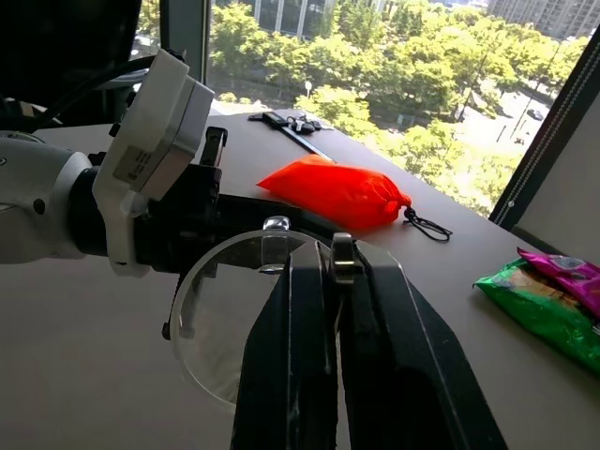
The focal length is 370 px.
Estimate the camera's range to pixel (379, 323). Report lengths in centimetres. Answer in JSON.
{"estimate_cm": 6.6}
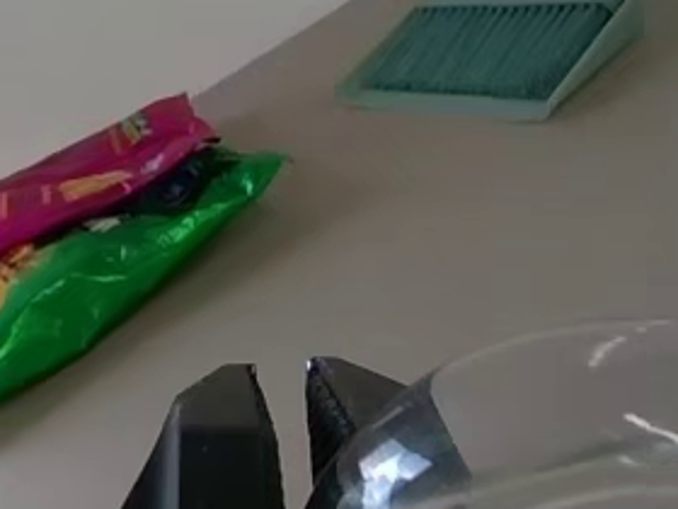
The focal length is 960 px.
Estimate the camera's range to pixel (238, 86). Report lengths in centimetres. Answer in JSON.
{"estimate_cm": 63.3}
